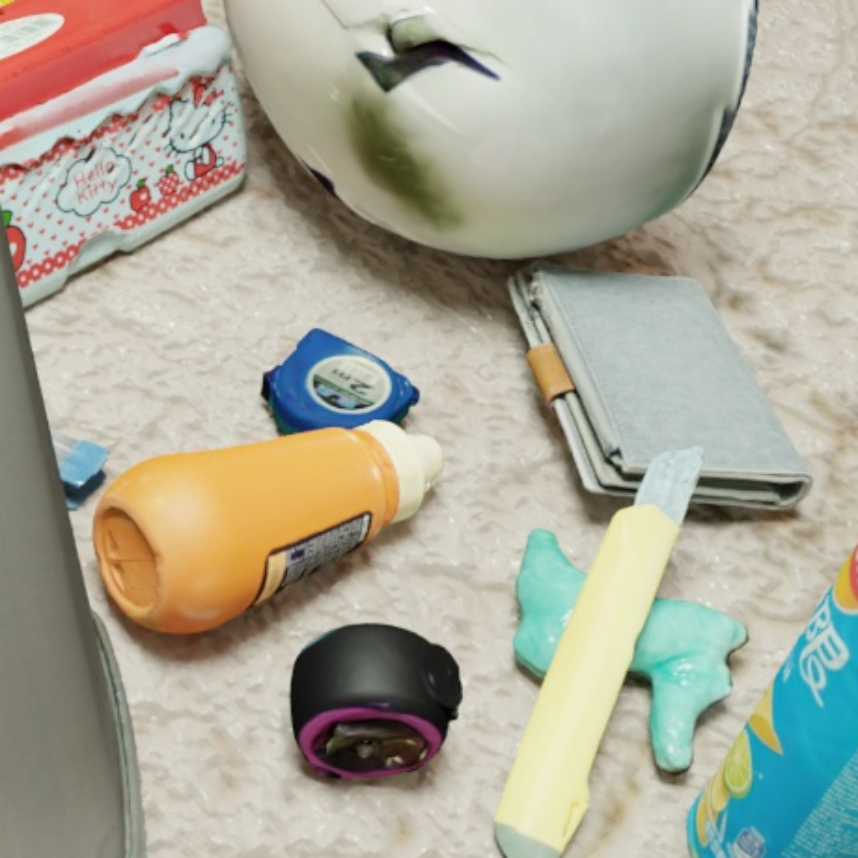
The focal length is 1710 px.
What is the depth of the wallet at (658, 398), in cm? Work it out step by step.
Edges: (513, 275), (808, 490)
Physical size ~ 15.8 cm
Size in pixels = sqrt((808 - 513)**2 + (490 - 275)**2) = 365 px
Depth = focal length * physical size / size in pixels = 1710 * 15.8 / 365 = 74.0 cm
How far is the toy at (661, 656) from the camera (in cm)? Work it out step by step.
Edges: (515, 589), (730, 691)
Physical size ~ 9.0 cm
Size in pixels = sqrt((730 - 515)**2 + (691 - 589)**2) = 238 px
Depth = focal length * physical size / size in pixels = 1710 * 9.0 / 238 = 64.7 cm
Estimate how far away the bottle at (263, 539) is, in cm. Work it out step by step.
Edges: (91, 532), (436, 479)
Physical size ~ 13.3 cm
Size in pixels = sqrt((436 - 91)**2 + (532 - 479)**2) = 349 px
Depth = focal length * physical size / size in pixels = 1710 * 13.3 / 349 = 65.2 cm
